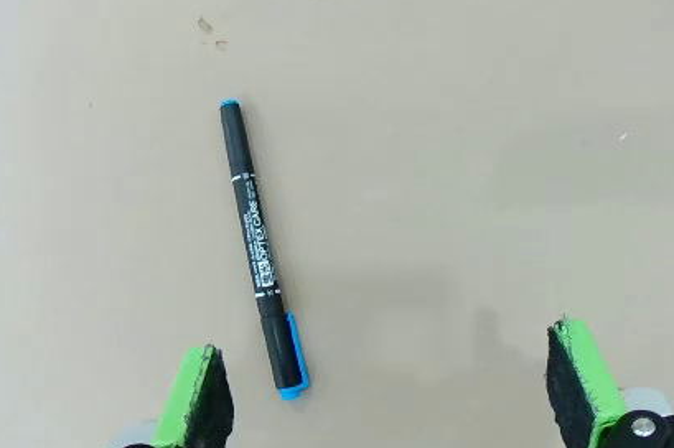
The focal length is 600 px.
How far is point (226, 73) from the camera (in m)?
0.27
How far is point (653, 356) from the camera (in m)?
0.23
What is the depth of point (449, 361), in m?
0.24
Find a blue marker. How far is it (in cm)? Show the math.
Pixel: (259, 244)
Opposite edges: (227, 100), (295, 397)
Span in pixels = √((295 - 227)² + (397 - 100)²) = 305 px
Actual span ≈ 13.2 cm
Depth = focal length × actual span / span in pixels = 600 × 13.2 / 305 = 26.0 cm
